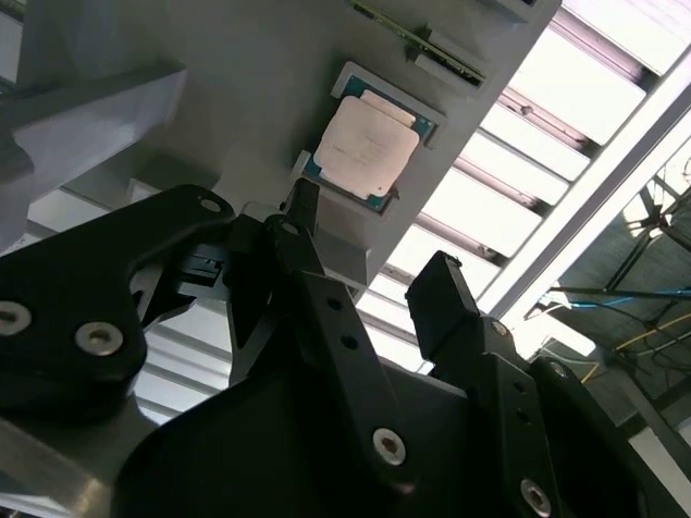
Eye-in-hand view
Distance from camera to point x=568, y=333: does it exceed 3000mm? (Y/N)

N.

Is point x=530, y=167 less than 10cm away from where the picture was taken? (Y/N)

N.

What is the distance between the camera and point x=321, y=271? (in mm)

About 101mm.

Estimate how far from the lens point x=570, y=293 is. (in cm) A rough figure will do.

About 120cm.

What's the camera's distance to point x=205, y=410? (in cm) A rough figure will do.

About 6cm.

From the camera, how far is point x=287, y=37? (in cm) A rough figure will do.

About 20cm.

